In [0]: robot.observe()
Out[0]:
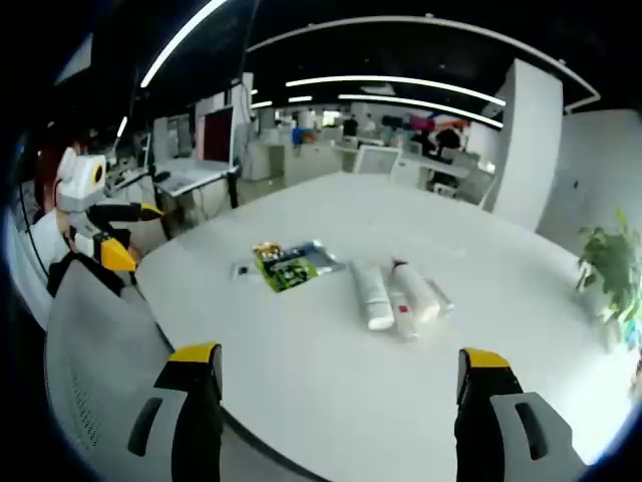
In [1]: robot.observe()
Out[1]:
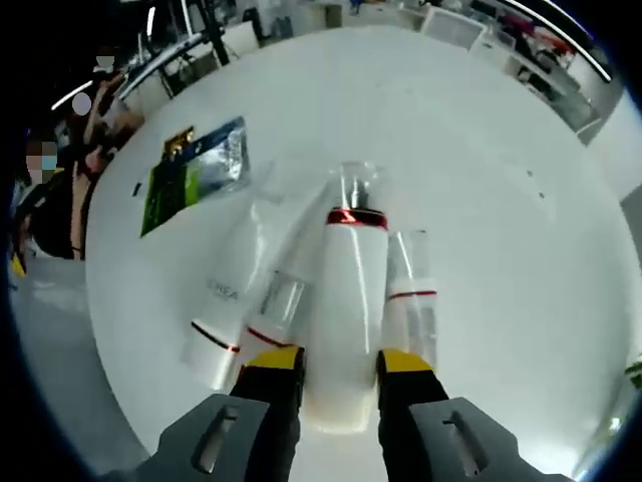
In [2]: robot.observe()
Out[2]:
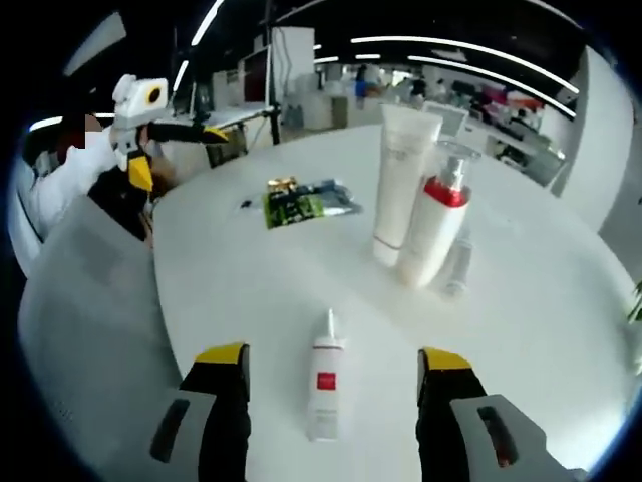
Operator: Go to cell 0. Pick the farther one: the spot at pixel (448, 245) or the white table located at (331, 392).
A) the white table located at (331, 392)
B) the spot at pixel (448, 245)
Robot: B) the spot at pixel (448, 245)
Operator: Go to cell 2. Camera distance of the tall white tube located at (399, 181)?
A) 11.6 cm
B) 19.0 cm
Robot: B) 19.0 cm
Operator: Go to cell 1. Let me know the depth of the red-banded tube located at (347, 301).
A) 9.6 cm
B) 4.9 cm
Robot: A) 9.6 cm
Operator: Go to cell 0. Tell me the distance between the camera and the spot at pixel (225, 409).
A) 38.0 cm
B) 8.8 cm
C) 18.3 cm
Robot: C) 18.3 cm
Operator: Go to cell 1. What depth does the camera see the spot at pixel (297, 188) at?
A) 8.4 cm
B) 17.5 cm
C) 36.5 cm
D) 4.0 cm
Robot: B) 17.5 cm
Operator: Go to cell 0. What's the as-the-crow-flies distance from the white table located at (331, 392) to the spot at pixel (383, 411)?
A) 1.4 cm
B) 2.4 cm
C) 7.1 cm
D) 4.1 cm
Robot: C) 7.1 cm
